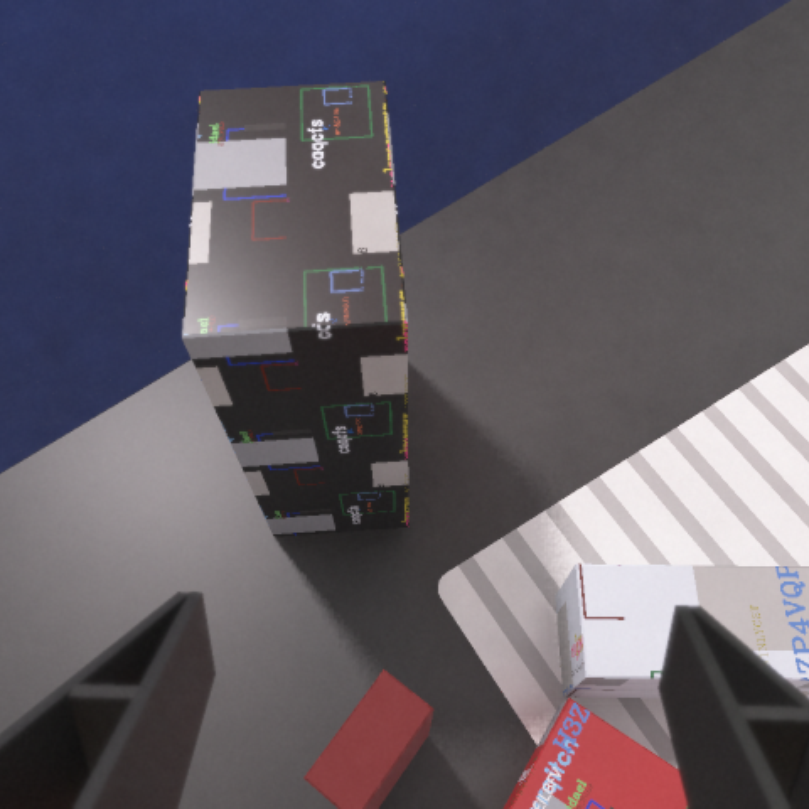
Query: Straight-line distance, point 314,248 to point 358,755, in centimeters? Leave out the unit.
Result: 18
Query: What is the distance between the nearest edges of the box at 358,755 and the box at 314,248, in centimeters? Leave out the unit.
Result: 9
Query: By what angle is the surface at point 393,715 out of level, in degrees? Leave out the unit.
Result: 0
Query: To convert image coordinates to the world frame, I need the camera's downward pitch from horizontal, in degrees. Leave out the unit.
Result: 62
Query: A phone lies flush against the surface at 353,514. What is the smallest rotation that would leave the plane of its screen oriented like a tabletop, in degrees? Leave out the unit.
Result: 90
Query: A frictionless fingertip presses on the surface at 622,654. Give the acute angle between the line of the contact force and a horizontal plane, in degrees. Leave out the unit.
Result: 90
